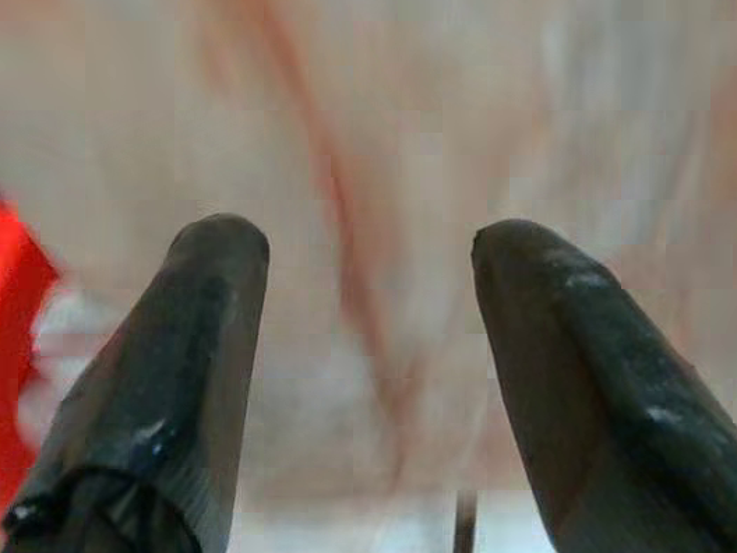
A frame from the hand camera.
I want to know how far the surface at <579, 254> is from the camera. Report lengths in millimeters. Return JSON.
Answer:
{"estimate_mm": 77}
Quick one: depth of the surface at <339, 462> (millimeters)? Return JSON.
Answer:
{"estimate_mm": 402}
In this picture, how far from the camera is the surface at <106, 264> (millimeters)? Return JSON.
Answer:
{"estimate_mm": 251}
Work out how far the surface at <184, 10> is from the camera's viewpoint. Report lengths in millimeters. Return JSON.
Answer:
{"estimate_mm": 168}
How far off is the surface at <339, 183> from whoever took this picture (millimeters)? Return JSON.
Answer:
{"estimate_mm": 218}
